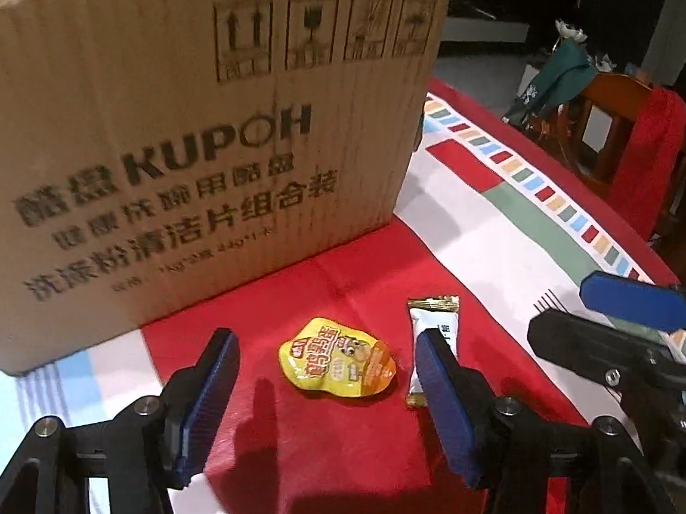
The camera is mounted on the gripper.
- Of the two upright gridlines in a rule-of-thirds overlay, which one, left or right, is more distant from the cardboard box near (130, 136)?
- right
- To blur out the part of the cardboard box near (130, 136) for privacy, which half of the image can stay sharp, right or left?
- right
